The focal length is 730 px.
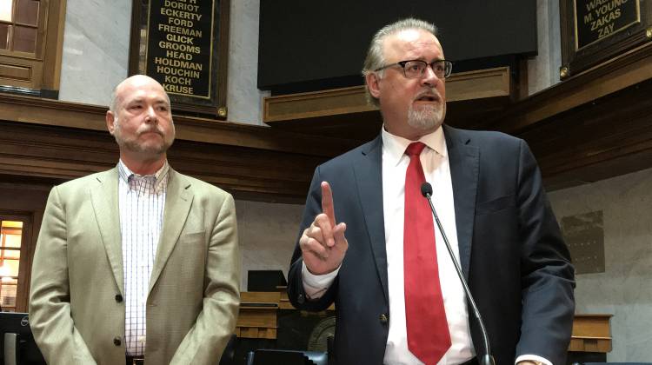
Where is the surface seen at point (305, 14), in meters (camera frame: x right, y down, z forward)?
(-0.19, -1.60, 6.98)

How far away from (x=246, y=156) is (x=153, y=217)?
4.41m

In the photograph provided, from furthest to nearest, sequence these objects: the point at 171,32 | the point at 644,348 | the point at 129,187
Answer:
the point at 171,32, the point at 644,348, the point at 129,187

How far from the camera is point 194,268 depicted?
263 centimetres

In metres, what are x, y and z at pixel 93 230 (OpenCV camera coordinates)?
(-0.82, 0.17, 2.60)

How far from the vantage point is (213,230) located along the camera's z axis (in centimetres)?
275

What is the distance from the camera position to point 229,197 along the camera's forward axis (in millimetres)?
2887

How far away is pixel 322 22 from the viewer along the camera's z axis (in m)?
6.90

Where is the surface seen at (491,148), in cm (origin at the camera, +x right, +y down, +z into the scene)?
(47, -10, 210)

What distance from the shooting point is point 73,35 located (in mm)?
6555

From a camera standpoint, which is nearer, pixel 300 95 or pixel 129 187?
pixel 129 187

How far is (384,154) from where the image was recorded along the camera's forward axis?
2.25 m

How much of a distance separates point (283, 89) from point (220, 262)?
176 inches

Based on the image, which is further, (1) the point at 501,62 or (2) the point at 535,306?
(1) the point at 501,62

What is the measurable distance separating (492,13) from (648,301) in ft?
8.74

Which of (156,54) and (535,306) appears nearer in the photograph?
(535,306)

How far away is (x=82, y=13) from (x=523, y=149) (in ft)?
18.0

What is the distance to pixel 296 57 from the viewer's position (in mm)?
6906

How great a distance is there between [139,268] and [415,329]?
115cm

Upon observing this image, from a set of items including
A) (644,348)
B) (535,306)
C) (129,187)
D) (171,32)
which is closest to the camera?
(535,306)

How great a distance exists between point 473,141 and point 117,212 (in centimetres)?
132

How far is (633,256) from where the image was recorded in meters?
5.95

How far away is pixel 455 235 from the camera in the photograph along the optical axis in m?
1.96
